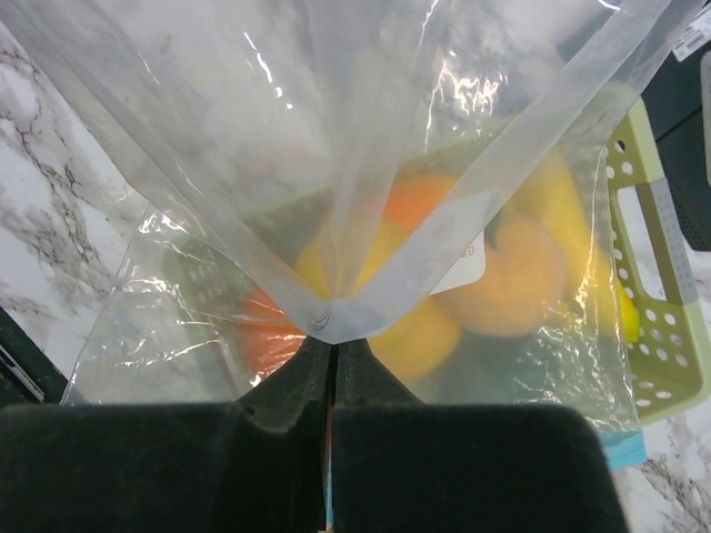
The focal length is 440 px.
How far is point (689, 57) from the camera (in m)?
0.316
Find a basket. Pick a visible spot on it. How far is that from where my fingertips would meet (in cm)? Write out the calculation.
Where the fingertips would meet: pixel (341, 326), depth ≈ 14.9 cm
Basket: pixel (670, 360), depth ≈ 29.4 cm
Forward = object depth − fingertip depth = 29.4 − 14.9 = 14.5 cm
Right of the fingertips ≈ 21.8 cm
Down from the fingertips ≈ 4.2 cm
Distance = √(forward² + right² + down²) = √(14.5² + 21.8² + 4.2²) = 26.5 cm
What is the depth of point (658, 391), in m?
0.289
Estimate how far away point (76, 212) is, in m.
0.315
